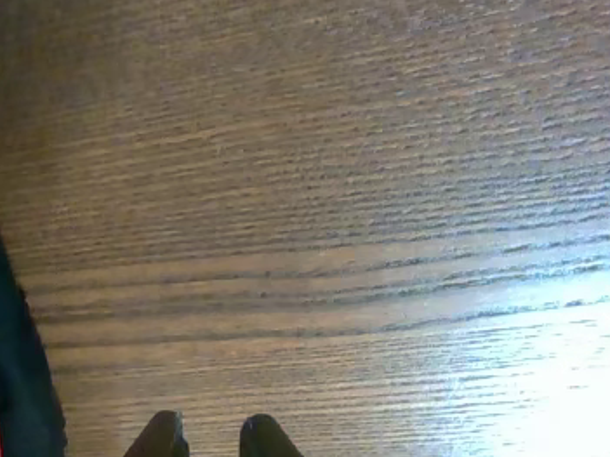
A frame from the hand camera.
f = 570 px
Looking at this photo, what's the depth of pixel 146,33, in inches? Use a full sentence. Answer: The camera sees pixel 146,33 at a depth of 6.3 inches.
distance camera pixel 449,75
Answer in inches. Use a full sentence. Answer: The range from the camera to pixel 449,75 is 6.5 inches.
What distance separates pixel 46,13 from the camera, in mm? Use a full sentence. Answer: The depth of pixel 46,13 is 160 millimetres.
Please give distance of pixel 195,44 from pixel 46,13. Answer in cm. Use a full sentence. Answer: The segment joining pixel 195,44 and pixel 46,13 has a length of 4.7 centimetres.
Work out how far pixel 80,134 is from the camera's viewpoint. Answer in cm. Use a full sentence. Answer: From where the picture was taken, pixel 80,134 is about 16.8 centimetres away.
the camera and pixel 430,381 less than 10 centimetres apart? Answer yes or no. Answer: No.
